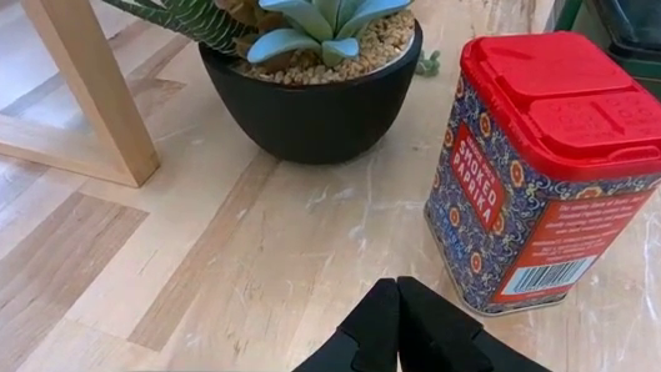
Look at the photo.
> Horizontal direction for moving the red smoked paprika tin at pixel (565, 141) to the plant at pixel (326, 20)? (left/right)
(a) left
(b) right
(a) left
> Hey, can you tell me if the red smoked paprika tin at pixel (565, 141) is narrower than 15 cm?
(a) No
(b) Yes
(b) Yes
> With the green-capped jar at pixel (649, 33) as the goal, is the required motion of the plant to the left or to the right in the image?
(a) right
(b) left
(a) right
